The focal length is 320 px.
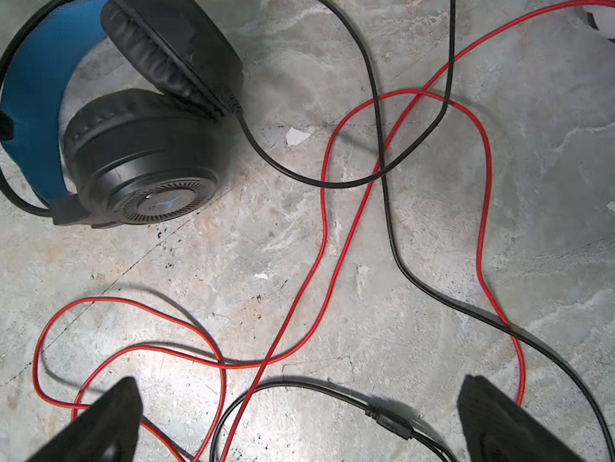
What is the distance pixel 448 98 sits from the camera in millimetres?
248

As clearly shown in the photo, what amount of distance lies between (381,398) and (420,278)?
0.298 ft

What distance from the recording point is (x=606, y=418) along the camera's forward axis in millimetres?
244

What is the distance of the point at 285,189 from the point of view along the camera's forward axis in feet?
0.89

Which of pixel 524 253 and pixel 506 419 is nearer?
pixel 506 419

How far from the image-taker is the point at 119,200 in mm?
202

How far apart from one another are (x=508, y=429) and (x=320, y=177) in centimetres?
21.3

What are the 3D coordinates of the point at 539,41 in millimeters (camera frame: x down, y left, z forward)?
(-144, -187, 258)

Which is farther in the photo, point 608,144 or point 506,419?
point 608,144

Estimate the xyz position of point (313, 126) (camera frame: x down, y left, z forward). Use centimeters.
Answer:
(-8.3, -0.6, 27.0)

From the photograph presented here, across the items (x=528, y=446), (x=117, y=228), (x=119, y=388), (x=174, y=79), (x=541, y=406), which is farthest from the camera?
(x=117, y=228)

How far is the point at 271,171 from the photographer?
0.890ft

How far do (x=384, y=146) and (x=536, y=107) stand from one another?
121 mm

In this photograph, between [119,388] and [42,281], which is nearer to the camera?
[119,388]

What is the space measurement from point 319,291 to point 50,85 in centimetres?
29.6

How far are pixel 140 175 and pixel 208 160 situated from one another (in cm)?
4.3

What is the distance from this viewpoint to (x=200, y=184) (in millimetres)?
221

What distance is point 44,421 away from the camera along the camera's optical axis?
279mm

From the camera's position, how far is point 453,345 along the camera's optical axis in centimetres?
25.4

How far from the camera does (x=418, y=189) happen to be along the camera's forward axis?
0.26 m

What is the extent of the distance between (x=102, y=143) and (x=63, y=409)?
0.23m

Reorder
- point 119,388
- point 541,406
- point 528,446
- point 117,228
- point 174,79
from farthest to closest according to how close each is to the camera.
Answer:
1. point 117,228
2. point 541,406
3. point 174,79
4. point 119,388
5. point 528,446

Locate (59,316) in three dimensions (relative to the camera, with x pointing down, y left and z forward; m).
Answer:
(0.069, 0.215, 0.282)
